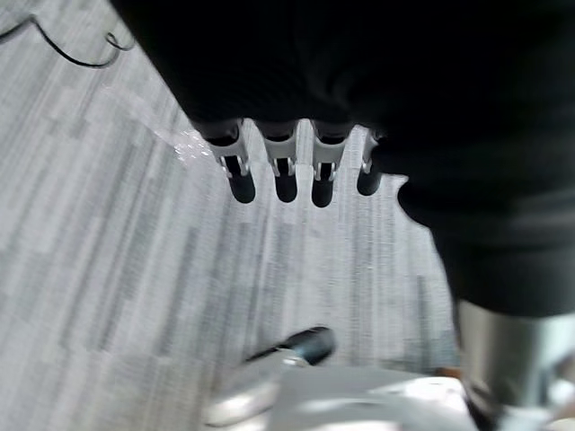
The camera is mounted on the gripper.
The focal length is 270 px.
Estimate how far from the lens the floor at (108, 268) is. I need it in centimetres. Around 58 cm.
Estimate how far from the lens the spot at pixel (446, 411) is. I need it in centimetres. Around 19 cm.
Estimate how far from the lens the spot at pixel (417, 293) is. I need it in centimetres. Around 57 cm.
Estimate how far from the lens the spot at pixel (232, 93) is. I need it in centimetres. Around 8 cm.
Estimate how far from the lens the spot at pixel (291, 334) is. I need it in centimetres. Around 55 cm.
